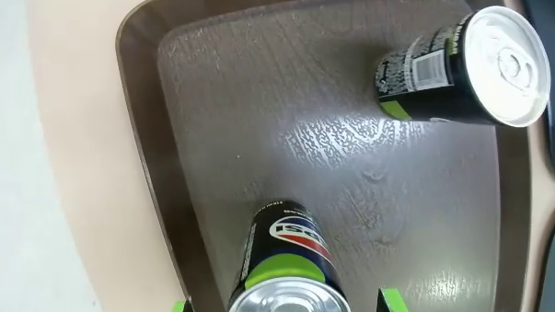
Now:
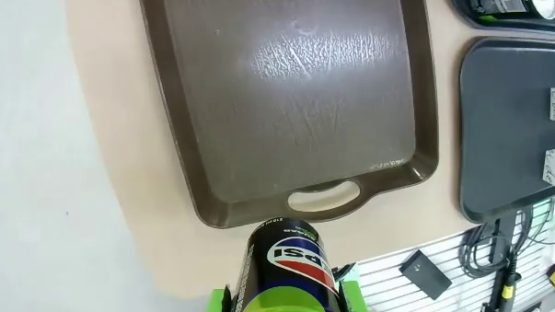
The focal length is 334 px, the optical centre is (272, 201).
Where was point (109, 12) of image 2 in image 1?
[116, 206]
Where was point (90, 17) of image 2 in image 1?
[92, 208]
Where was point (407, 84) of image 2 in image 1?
[493, 276]
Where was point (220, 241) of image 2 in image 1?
out of view
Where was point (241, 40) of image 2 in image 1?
hidden
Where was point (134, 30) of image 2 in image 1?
[154, 236]
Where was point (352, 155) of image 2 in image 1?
out of view
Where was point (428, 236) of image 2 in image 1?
out of view
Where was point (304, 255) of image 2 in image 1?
moved
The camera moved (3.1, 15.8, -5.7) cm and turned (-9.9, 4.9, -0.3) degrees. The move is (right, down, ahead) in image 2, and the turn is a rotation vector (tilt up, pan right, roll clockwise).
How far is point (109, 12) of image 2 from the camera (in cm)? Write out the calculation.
In image 1: (116, 206)
Lens distortion: too large to triangulate
Estimated depth: about 27.5 cm
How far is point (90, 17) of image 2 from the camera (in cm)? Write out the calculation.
In image 1: (92, 208)
Lens distortion: too large to triangulate
Estimated depth: about 27.4 cm
